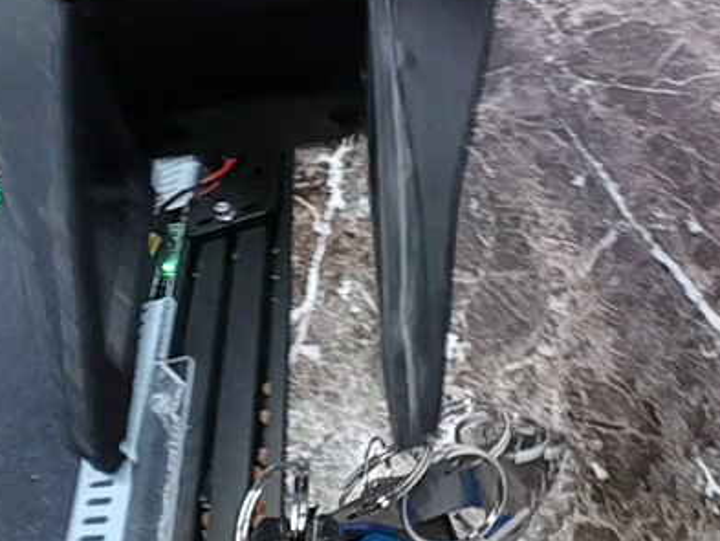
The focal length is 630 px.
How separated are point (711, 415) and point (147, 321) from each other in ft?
1.04

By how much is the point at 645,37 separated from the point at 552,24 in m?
0.08

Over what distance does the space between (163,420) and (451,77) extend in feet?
0.94

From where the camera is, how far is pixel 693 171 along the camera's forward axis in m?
0.30

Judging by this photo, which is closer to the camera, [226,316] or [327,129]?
[327,129]

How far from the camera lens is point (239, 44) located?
11.1 centimetres

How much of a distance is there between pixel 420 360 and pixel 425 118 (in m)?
0.03

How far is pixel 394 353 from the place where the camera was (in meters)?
0.09

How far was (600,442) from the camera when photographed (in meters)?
0.24

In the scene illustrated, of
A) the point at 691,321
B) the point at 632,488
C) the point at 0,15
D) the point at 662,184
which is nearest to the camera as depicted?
the point at 0,15

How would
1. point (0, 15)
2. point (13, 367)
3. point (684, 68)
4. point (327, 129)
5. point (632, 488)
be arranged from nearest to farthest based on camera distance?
1. point (0, 15)
2. point (327, 129)
3. point (632, 488)
4. point (684, 68)
5. point (13, 367)

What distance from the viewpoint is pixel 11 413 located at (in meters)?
0.37

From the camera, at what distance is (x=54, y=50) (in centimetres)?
8.3

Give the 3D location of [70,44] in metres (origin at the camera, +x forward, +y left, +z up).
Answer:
(0.085, 0.044, 0.034)

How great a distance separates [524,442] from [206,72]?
199 millimetres

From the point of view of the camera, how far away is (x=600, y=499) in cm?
22.4

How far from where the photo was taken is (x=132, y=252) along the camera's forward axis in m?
0.11

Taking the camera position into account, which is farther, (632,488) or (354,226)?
(354,226)

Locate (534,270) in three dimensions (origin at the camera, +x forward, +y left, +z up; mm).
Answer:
(305, -86, -1)

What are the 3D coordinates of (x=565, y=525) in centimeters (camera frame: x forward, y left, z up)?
(22.3, -8.1, -9.9)

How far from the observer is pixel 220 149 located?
0.14 metres

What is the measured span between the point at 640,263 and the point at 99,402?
0.26 m

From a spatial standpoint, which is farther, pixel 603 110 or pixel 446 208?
pixel 603 110
